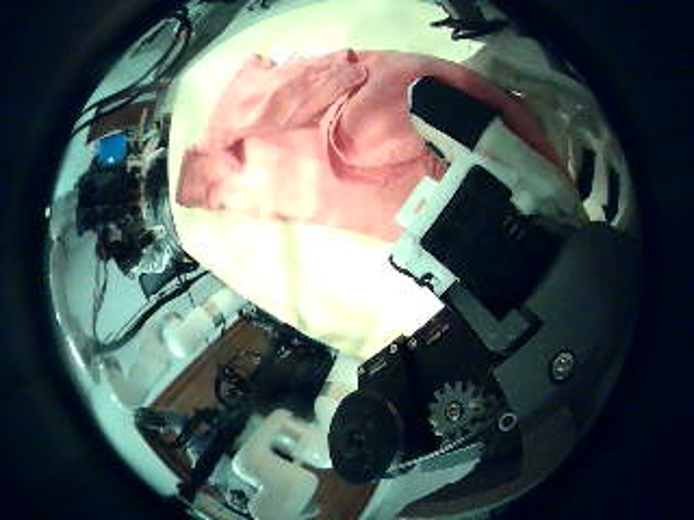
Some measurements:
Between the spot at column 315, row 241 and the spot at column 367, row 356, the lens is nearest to the spot at column 315, row 241.
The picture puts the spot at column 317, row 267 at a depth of 29.4 centimeters.
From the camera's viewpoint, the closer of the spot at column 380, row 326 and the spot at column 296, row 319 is the spot at column 380, row 326.
